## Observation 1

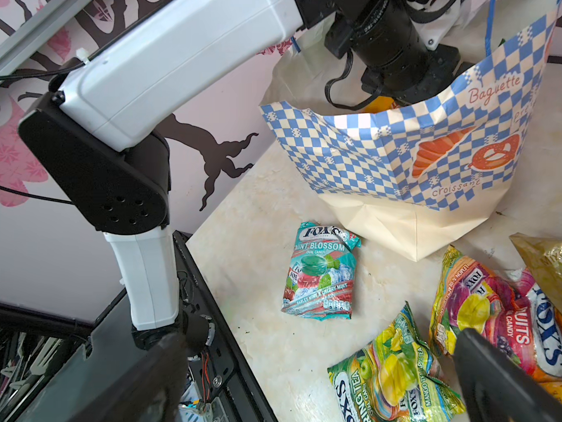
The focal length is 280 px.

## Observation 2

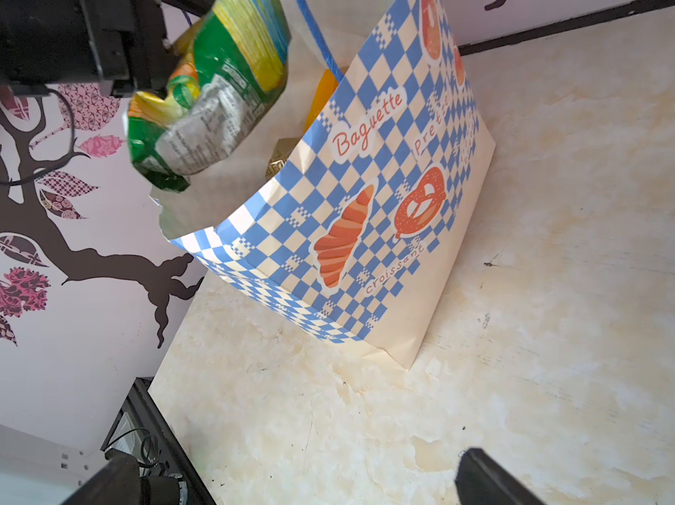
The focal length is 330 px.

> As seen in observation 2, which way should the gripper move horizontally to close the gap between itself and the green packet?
left
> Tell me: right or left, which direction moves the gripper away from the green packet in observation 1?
left
